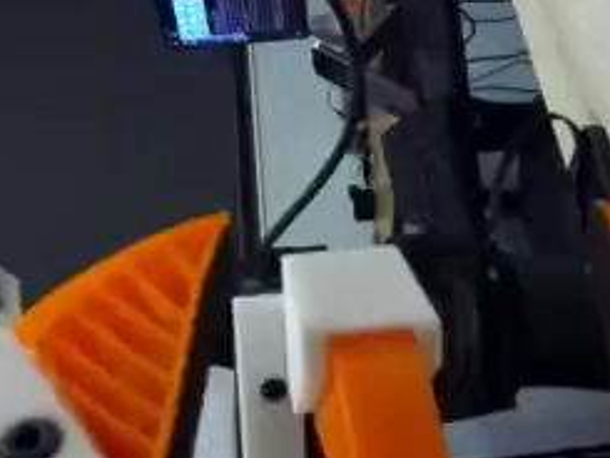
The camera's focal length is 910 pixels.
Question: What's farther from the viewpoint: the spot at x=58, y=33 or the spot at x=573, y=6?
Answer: the spot at x=58, y=33

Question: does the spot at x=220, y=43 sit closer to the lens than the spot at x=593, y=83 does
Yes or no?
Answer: no

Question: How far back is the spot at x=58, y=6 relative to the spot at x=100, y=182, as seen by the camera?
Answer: 1.5 ft

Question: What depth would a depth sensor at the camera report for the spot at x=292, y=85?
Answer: 9.7 ft

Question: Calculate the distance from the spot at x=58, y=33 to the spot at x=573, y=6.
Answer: 10.0 ft

